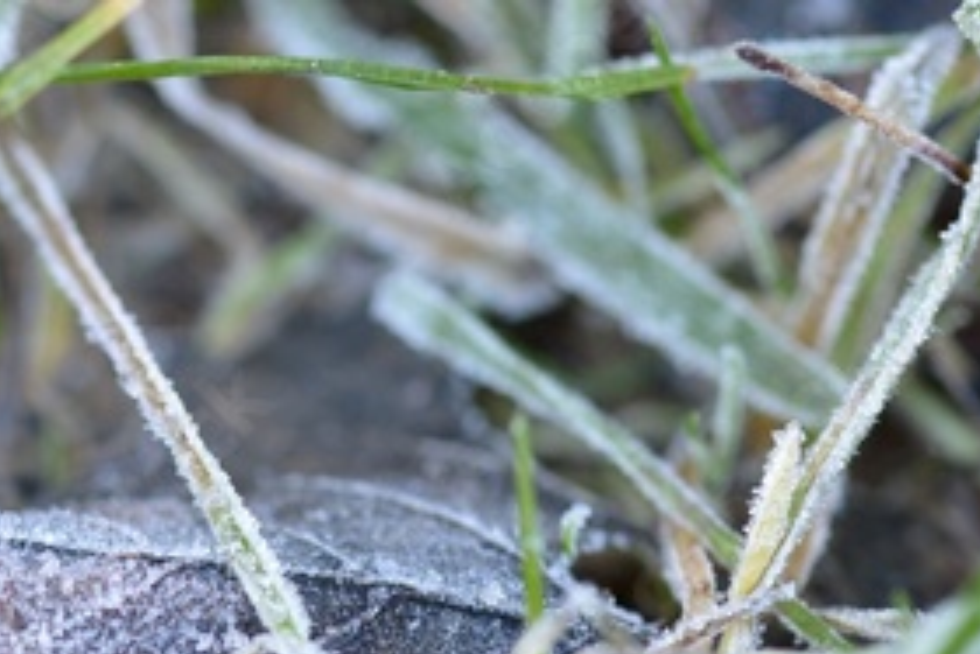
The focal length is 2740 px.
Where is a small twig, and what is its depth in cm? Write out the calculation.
Position in the image: (859, 110)
Opposite edges: (740, 43), (971, 176)
Apparent size = √((971 − 740)² + (176 − 43)²) = 267 px
True size ≈ 1.9 cm
Distance from the camera = focal length × true size ÷ apparent size = 2740 × 1.9 ÷ 267 = 19.5 cm
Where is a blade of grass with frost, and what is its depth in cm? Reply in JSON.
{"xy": [358, 71], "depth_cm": 18.9}
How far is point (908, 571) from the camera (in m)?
0.222
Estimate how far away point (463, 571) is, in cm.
19.1
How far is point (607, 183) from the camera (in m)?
0.236
